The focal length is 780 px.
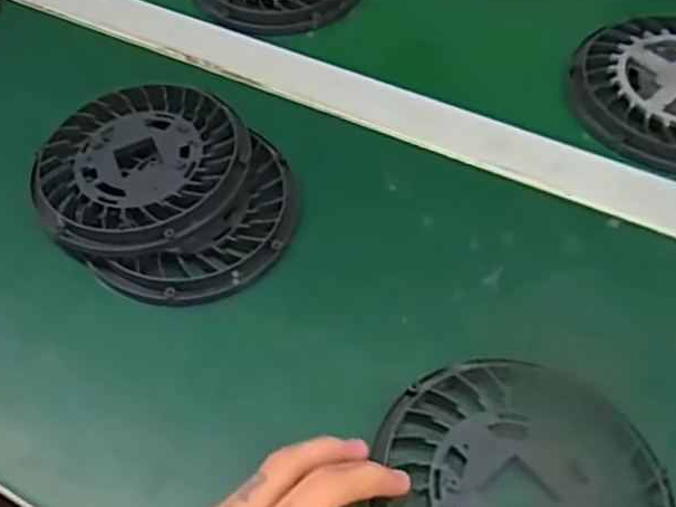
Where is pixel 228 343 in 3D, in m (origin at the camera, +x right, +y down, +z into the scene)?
(-0.060, 0.048, 0.416)

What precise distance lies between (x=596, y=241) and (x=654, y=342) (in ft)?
0.207

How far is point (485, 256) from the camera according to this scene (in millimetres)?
461

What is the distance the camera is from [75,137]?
472 millimetres

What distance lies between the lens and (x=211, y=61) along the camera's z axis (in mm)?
546

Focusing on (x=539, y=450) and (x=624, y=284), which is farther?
(x=624, y=284)

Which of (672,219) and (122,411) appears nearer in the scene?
(122,411)

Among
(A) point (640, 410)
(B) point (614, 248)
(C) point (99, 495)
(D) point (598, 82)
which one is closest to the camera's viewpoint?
(C) point (99, 495)

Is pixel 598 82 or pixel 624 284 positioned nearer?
pixel 624 284

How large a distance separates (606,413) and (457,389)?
0.069 meters

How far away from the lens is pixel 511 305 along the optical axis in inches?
17.57

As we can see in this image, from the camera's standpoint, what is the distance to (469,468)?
1.255ft

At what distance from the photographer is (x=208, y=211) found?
0.436 meters

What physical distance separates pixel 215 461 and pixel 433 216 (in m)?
0.193

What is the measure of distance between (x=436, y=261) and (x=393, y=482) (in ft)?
0.479

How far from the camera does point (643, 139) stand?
50.9 centimetres

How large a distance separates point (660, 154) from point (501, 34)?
644 mm

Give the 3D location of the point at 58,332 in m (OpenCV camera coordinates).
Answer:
(-0.162, 0.046, 0.436)

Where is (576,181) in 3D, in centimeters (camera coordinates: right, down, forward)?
(14.0, -4.4, 49.2)

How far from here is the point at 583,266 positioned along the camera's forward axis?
1.516ft

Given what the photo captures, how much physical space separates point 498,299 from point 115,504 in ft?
0.754

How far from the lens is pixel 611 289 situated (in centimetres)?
45.4

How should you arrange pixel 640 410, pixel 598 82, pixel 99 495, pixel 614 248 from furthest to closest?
pixel 598 82
pixel 614 248
pixel 640 410
pixel 99 495
